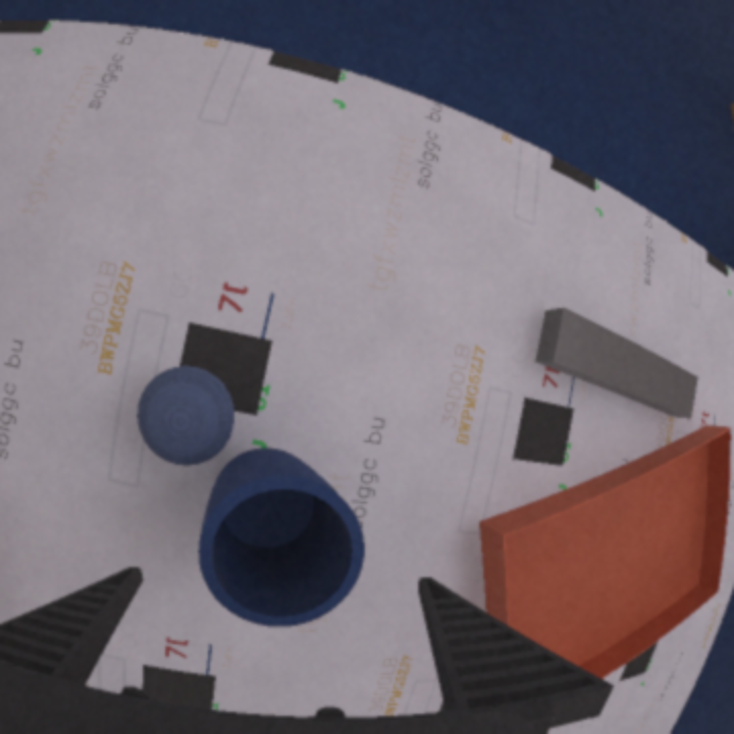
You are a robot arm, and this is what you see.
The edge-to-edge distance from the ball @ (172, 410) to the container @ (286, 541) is 0.8 cm.
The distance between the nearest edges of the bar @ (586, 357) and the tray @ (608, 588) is 1.9 cm.
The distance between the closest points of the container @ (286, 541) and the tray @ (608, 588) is 9.3 cm.
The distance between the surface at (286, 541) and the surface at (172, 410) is 9.1 cm.
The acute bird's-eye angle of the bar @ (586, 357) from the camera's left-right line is 16 deg.
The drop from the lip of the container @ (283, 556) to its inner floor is 6.5 cm.
